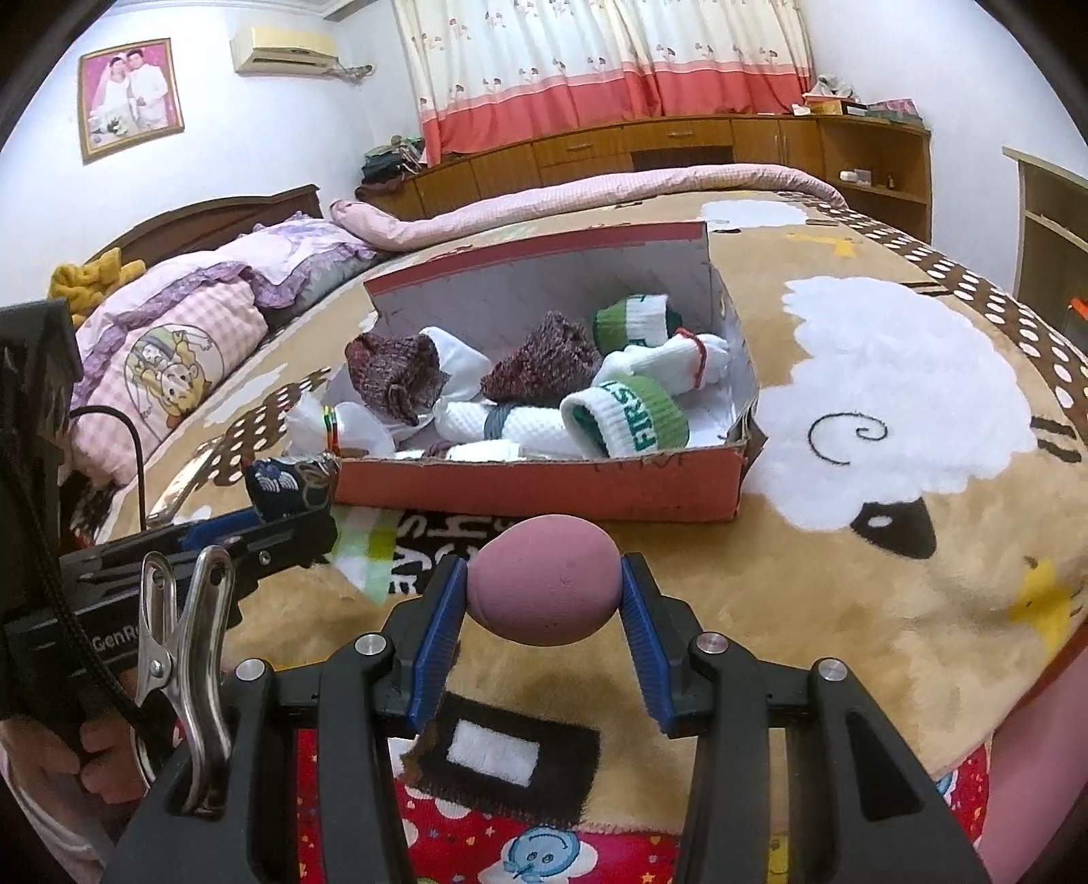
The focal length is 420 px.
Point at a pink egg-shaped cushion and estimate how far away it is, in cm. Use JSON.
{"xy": [545, 584], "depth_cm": 10.3}
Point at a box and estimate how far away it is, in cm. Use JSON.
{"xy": [489, 296], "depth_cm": 30.7}
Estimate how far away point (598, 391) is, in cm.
19.1
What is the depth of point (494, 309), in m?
0.317
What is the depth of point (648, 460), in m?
0.163
